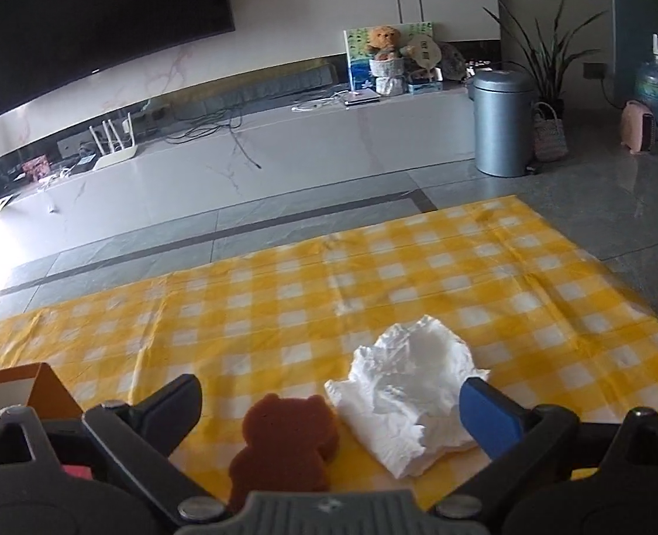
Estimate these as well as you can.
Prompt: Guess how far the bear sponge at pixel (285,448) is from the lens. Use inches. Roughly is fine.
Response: About 12in.

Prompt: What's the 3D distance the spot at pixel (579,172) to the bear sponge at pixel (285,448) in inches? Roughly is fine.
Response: About 69in.

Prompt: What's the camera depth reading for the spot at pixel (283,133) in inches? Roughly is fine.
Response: About 65in.

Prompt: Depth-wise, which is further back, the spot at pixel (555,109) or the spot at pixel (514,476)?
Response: The spot at pixel (555,109).

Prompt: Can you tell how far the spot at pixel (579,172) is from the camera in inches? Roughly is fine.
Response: About 63in.

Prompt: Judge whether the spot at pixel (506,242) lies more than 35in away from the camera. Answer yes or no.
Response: No.

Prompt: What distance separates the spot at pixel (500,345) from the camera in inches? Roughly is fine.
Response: About 16in.

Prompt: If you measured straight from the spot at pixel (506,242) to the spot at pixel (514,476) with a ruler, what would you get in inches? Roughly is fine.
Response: About 21in.

